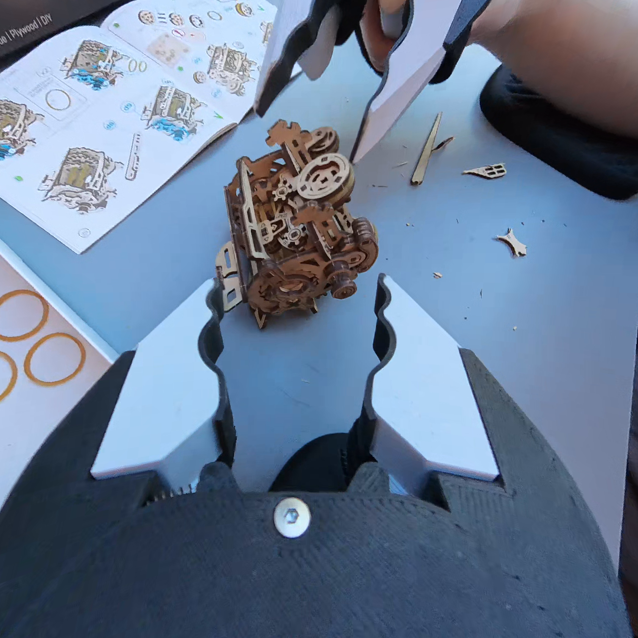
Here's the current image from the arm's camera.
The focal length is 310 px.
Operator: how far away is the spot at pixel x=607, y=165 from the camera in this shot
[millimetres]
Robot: 301 mm.
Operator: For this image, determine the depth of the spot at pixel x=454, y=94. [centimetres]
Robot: 31.2 cm.
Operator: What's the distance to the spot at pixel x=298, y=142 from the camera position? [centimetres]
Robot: 14.8 cm.
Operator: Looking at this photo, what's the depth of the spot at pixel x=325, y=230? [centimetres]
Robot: 13.8 cm.
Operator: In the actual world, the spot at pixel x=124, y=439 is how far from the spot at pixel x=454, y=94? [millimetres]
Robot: 400 mm.
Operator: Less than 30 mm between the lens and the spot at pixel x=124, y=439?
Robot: No.
